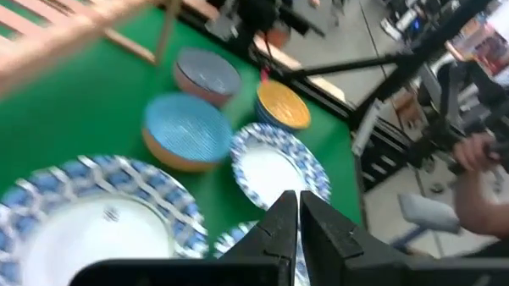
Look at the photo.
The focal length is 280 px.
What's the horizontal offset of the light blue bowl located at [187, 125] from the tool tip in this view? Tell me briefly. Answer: For the light blue bowl located at [187, 125]: 5.5 inches left.
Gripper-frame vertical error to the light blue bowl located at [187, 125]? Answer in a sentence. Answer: The gripper's vertical error to the light blue bowl located at [187, 125], expressed in its own frame, is 1.7 inches down.
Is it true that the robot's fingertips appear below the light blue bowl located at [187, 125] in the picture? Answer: Yes.
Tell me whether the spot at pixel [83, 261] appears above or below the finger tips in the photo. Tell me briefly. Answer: In the photo, the spot at pixel [83, 261] is below the finger tips.
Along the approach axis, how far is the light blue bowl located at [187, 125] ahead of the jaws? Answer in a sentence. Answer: That'd be 11.9 inches.
